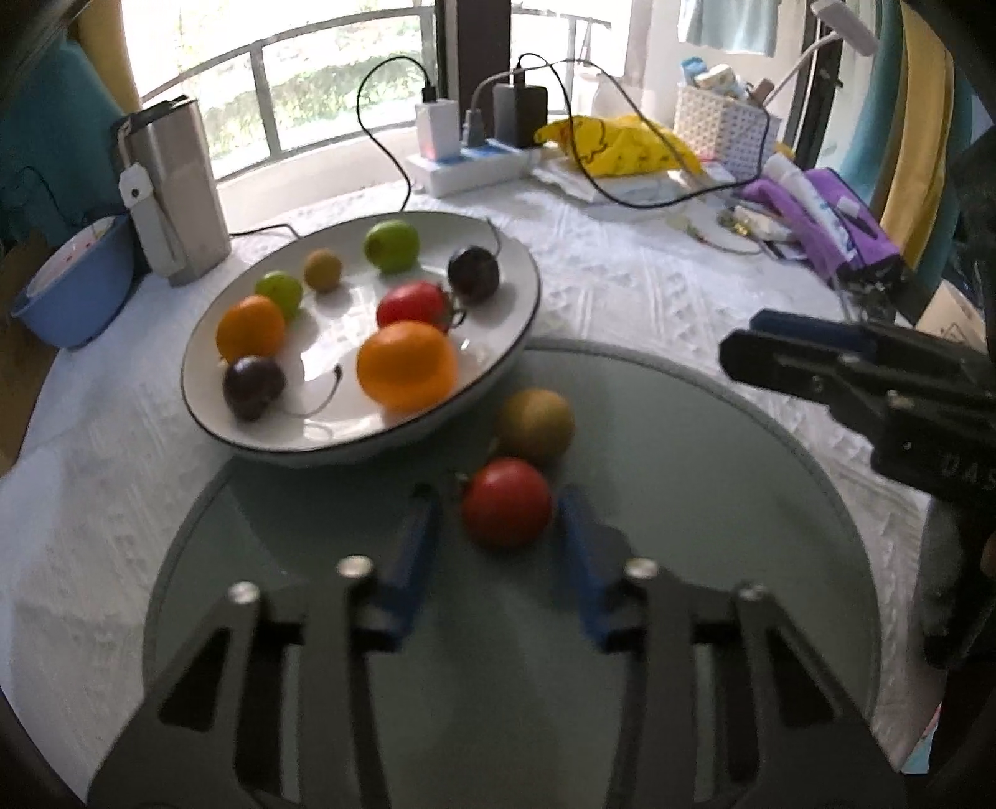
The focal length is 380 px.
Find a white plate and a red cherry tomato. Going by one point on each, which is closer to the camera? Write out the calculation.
White plate: at (330, 327), depth ≈ 18.4 cm
Red cherry tomato: at (506, 506), depth ≈ 10.5 cm
Depths: 10.5 < 18.4
Closer to the camera: red cherry tomato
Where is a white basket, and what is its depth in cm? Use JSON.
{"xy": [724, 130], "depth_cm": 25.9}
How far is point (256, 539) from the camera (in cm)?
11.8
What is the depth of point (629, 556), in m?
0.084
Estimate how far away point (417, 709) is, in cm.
8.7
